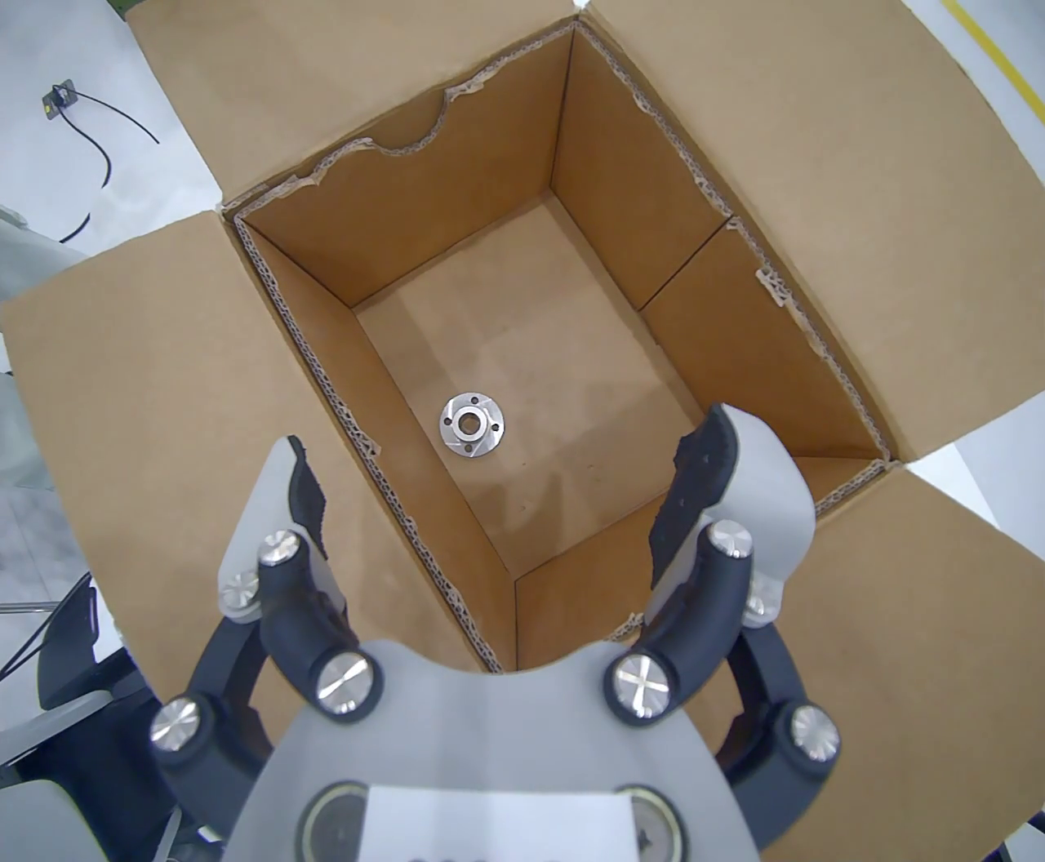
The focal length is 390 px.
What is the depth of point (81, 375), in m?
0.17
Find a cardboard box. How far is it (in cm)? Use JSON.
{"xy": [625, 216], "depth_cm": 27.3}
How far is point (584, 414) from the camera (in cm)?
34.3
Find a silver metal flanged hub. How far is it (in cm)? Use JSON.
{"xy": [469, 420], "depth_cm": 34.6}
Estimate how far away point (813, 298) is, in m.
0.18
